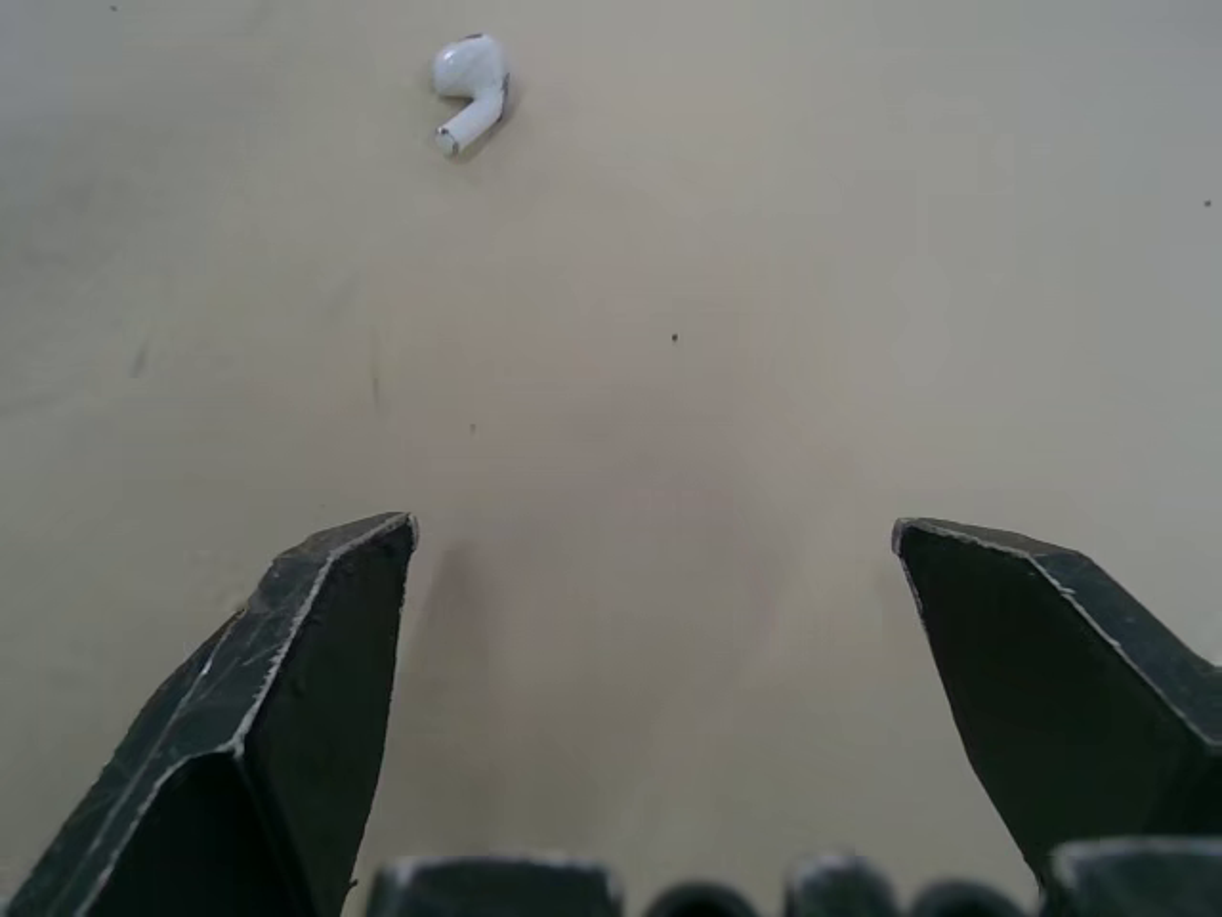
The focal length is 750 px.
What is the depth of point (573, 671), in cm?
11.3
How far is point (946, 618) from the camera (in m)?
0.091
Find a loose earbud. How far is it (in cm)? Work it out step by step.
Location: (466, 86)
Endpoints: (466, 37), (475, 142)
Size in pixels = √((475 - 466)² + (142 - 37)²) = 105 px
Actual size ≈ 2.4 cm
Depth = focal length × actual size / size in pixels = 750 × 2.4 / 105 = 17.1 cm
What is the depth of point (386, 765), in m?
0.100
